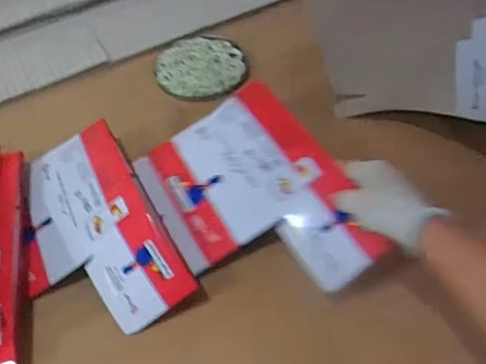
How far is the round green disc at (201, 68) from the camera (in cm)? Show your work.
Edge pixels: (154, 67), (249, 67)
True span ≈ 17.5 cm
Span in the image = 249 − 154 = 95 px
Focal length ≈ 460 px
Depth = focal length × true span ÷ span in the image = 460 × 17.5 ÷ 95 = 84.7 cm
